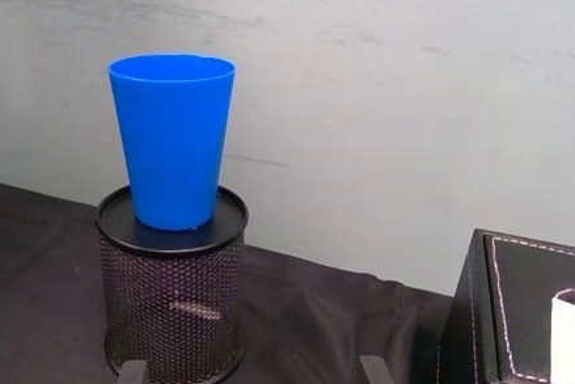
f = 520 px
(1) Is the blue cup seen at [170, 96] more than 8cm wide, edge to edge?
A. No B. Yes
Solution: A. No
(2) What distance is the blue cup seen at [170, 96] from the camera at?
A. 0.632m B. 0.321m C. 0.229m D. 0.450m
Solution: C. 0.229m
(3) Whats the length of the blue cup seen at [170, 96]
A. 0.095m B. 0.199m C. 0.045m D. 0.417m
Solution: A. 0.095m
